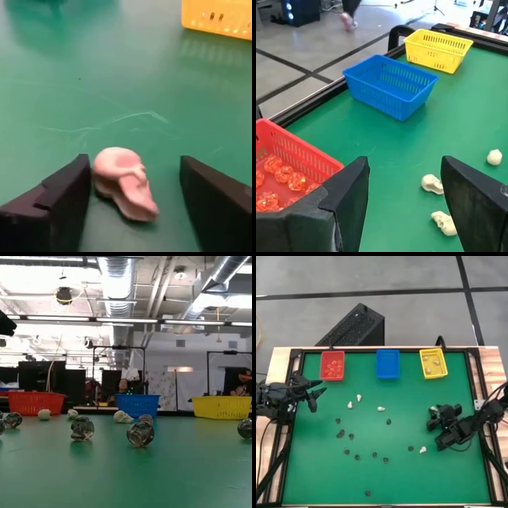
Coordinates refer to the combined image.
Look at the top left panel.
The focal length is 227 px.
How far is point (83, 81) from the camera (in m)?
0.144
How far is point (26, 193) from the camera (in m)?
0.069
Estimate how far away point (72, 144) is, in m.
0.115
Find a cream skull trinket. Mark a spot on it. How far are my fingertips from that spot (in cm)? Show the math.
Where the fingertips would meet: at (137, 165), depth ~ 10.9 cm
Cream skull trinket: at (124, 182), depth ~ 8.9 cm
Forward = object depth - fingertip depth = 8.9 - 10.9 = -2.0 cm
Right of the fingertips ~ -0.7 cm
Down from the fingertips ~ 0.3 cm
Straight-line distance = sqrt(forward**2 + right**2 + down**2) = sqrt((-2.0)**2 + (-0.7)**2 + 0.3**2) = 2.1 cm
